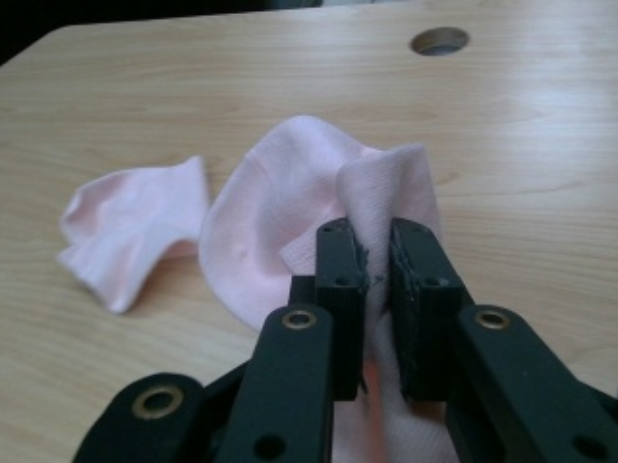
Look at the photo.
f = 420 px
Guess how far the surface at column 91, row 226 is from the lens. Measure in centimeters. The camera is 27.7 centimeters from the surface at column 91, row 226.
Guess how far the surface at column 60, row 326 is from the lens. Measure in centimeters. The camera is 24.8 centimeters from the surface at column 60, row 326.
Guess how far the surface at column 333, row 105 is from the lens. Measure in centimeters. The camera is 32.5 centimeters from the surface at column 333, row 105.
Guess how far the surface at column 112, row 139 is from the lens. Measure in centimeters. The camera is 37.3 centimeters from the surface at column 112, row 139.
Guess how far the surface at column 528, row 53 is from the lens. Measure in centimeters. The camera is 30.9 centimeters from the surface at column 528, row 53.
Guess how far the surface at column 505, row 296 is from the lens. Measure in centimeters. The camera is 18.9 centimeters from the surface at column 505, row 296.
